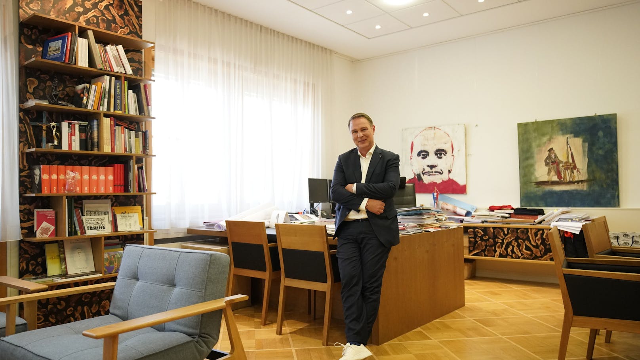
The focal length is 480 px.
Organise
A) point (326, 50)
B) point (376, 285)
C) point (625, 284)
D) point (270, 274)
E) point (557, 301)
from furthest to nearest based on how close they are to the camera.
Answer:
point (326, 50) → point (557, 301) → point (270, 274) → point (376, 285) → point (625, 284)

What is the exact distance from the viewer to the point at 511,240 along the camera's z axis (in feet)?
18.1

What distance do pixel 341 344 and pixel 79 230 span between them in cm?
214

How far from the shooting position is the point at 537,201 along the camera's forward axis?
5.76m

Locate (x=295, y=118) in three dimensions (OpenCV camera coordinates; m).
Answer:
(-0.33, -0.82, 6.32)

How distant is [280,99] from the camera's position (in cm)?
611

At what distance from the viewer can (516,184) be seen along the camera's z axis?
5.95 meters

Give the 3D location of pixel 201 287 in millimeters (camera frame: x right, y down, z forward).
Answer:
(-567, 515, 2281)

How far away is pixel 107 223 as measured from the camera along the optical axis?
3.84 m

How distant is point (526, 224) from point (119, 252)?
4299mm

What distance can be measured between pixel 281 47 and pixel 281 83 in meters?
0.47

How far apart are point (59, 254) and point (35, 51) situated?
1540mm

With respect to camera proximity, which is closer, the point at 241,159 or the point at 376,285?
the point at 376,285

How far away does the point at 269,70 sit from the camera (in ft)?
19.6

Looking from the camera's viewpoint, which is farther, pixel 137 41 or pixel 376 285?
pixel 137 41

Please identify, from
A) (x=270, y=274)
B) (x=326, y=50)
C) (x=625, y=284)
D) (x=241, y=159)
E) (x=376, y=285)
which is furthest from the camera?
(x=326, y=50)

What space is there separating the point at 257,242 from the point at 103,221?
124 centimetres

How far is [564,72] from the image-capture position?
5.65 metres

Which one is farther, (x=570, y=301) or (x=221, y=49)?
(x=221, y=49)

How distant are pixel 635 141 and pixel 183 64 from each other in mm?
4944

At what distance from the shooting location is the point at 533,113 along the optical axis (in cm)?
586

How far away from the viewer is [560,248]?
105 inches

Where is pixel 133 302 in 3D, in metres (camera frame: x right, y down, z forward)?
(-0.97, 0.64, 2.49)
